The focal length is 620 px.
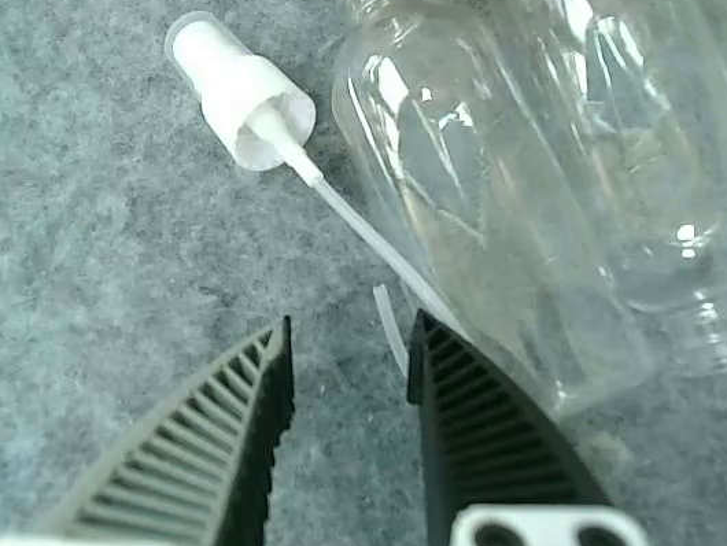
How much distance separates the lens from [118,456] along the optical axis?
0.095m

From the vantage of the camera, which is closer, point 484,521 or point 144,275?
point 484,521

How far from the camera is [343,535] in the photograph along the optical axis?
0.546 feet

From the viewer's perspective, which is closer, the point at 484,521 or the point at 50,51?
the point at 484,521

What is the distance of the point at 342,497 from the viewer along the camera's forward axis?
0.168m

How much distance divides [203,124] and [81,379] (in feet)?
0.276

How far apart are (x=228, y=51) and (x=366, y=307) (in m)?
0.086

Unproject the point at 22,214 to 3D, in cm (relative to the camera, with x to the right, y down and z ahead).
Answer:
(-10.4, -1.8, 18.9)

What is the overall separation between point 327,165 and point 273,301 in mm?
45

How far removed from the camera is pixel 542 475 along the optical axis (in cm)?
8.8

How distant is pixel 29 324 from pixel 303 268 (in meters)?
0.083

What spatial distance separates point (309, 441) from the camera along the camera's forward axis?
171mm

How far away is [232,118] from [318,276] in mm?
50

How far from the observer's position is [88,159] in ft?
0.629

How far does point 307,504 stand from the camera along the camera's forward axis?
0.169 meters

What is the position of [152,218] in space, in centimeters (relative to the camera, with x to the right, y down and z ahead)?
(-6.4, -1.6, 18.7)

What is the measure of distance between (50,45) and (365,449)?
0.533 ft

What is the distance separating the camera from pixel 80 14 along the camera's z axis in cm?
20.3

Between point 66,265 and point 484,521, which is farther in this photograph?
point 66,265

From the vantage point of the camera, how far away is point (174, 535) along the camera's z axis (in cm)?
8.0

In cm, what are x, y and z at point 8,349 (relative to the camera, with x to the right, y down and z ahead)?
(-10.4, 2.2, 18.2)
